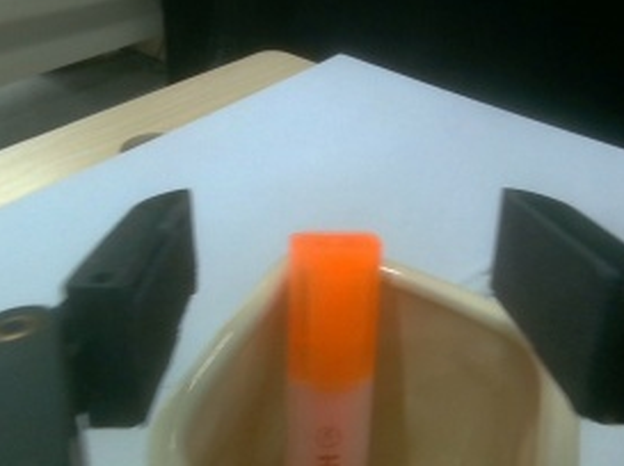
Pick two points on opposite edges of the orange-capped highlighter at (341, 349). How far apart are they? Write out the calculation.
Real size ≈ 2.4 cm
Edge pixels: (286, 349), (376, 349)
Size in pixels = 376 - 286 = 90 px
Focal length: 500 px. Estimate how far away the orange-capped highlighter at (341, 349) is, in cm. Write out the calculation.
Depth = focal length * real size / size in pixels = 500 * 2.4 / 90 = 13.3 cm
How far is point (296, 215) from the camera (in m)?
0.325
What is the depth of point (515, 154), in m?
0.407
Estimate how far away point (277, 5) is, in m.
1.260
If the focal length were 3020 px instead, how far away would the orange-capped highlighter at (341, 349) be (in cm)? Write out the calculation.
Depth = focal length * real size / size in pixels = 3020 * 2.4 / 90 = 80.5 cm
